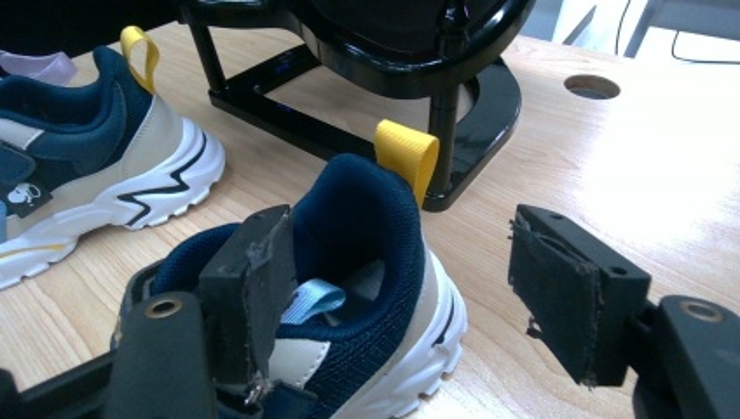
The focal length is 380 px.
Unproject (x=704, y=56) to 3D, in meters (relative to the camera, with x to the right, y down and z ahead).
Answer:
(1.470, -0.666, 1.654)

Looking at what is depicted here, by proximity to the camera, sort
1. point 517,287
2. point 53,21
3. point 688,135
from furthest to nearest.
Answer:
point 53,21 > point 688,135 > point 517,287

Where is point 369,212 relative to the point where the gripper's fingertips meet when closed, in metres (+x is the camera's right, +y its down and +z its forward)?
(-0.009, -0.005, 0.026)

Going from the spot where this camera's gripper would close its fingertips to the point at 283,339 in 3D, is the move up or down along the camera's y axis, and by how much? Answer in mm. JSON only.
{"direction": "down", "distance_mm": 30}

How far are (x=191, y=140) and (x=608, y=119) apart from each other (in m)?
0.34

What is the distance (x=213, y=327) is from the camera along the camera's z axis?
0.07 metres

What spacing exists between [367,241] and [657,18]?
5.542ft

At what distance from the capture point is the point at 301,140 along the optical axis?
31.3 centimetres

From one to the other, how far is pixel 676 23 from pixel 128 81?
5.616 ft

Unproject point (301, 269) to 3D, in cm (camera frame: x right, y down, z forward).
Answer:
(-2.9, 2.6, 16.4)

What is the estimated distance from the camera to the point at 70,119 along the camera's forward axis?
25.1 centimetres

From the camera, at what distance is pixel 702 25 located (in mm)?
1270

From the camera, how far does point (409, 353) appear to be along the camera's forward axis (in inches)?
6.05

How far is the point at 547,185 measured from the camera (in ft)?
0.90

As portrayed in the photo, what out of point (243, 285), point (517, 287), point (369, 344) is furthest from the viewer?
point (369, 344)

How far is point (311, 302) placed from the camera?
0.15 meters

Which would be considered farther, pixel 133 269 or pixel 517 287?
pixel 133 269

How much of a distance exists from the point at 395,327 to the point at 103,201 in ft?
0.70

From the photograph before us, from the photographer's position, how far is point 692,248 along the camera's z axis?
0.750 ft

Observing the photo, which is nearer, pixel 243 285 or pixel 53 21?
pixel 243 285

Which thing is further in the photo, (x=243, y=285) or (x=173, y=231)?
(x=173, y=231)

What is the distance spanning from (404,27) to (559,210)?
0.16 meters

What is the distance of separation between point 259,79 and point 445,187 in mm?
241

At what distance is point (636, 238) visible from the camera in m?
0.24

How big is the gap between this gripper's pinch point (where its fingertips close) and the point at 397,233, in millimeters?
14

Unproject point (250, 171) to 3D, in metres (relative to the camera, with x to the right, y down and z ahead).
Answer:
(-0.094, -0.029, 0.300)

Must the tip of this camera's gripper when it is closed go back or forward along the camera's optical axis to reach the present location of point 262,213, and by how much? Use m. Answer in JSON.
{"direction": "back", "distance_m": 0.017}
